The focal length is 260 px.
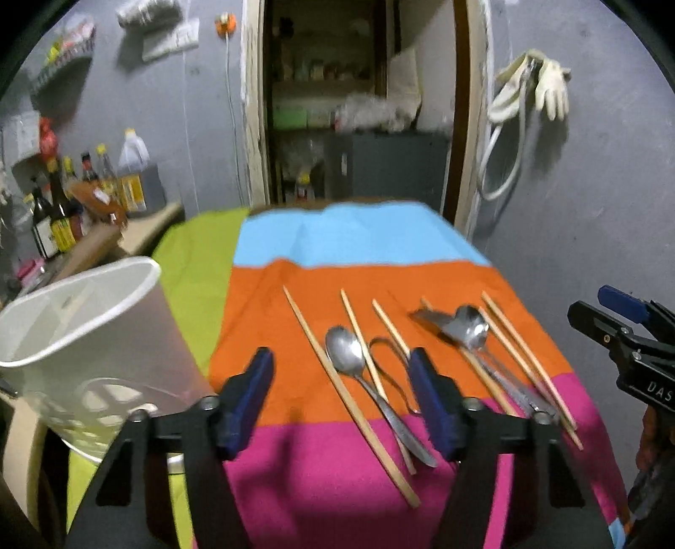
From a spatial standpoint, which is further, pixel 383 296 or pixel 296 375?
pixel 383 296

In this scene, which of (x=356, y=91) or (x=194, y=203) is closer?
(x=194, y=203)

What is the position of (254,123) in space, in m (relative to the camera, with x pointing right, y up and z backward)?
(-0.222, 0.426, -0.559)

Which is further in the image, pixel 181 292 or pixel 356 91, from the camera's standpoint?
pixel 356 91

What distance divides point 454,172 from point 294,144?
127.9 centimetres

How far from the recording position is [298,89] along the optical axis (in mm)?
1464

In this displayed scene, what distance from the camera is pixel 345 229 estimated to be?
1.239 ft

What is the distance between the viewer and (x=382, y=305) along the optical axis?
26.2 cm

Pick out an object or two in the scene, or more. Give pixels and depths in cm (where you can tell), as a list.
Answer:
- steel spoon [346, 357]: 20.3 cm
- striped cloth [363, 241]: 35.6 cm
- long chopstick [348, 399]: 17.2 cm
- white slotted utensil holder [80, 338]

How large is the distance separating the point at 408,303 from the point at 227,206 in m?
0.610

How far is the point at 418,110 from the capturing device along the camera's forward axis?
1.228 m

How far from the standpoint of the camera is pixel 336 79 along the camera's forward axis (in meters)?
1.464

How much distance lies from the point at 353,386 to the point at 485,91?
36.78 inches

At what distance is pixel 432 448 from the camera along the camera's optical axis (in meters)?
0.144

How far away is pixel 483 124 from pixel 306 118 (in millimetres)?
1303

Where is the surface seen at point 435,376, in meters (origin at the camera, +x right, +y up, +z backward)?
(0.037, -0.035, -0.092)

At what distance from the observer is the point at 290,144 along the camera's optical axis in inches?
65.74

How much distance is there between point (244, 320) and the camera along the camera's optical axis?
0.237 m
